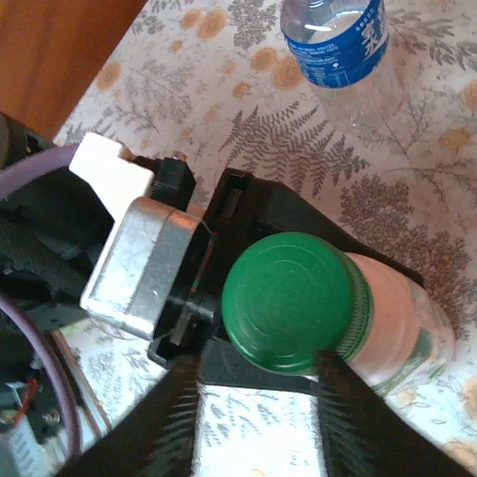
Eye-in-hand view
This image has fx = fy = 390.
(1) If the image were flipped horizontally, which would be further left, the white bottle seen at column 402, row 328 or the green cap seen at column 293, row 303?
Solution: The white bottle.
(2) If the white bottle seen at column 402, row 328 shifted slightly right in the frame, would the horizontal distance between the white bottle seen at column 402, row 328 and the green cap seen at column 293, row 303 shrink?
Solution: No.
